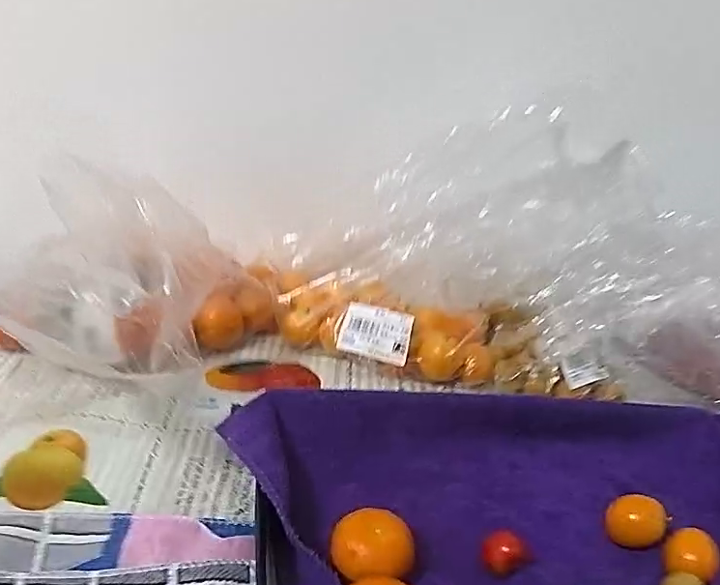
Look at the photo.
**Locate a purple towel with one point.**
(527, 452)

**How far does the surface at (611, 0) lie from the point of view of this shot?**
43.3 centimetres

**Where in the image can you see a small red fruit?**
(503, 551)

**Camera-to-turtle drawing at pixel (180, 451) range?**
no turtle drawing visible

